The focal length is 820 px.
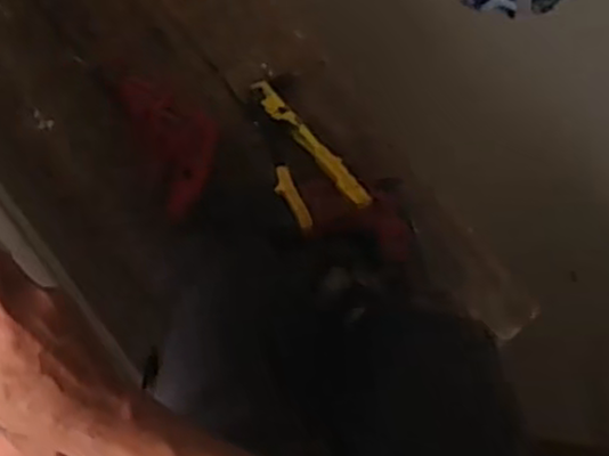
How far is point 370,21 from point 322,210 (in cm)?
118.2

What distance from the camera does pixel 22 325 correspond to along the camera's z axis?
0.438 meters

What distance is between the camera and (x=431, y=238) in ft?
4.013

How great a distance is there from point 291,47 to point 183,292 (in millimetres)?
402

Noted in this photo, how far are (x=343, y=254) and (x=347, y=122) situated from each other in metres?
0.208

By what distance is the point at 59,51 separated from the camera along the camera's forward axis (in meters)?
1.194

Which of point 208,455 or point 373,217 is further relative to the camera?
point 373,217

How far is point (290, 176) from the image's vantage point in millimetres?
1155

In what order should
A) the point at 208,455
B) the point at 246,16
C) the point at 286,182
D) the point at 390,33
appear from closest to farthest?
1. the point at 208,455
2. the point at 286,182
3. the point at 246,16
4. the point at 390,33

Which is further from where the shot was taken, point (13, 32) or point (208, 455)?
point (13, 32)

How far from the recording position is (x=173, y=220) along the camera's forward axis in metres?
1.174

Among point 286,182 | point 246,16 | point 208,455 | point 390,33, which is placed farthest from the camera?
point 390,33

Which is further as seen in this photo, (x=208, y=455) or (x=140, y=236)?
(x=140, y=236)

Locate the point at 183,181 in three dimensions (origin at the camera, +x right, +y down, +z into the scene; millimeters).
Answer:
(-175, -66, 1170)

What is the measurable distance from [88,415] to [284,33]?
0.915 meters

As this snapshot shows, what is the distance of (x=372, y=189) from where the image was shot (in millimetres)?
1181

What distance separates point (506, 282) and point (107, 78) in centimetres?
64.5

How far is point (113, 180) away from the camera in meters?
1.173

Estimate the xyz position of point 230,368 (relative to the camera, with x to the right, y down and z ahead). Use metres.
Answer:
(-0.107, 0.205, 1.177)

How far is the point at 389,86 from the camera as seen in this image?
231.6cm

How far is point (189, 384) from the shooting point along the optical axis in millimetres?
1171

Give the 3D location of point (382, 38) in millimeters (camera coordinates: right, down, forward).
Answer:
(192, -490, 2245)

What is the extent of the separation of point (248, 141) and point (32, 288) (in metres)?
0.732
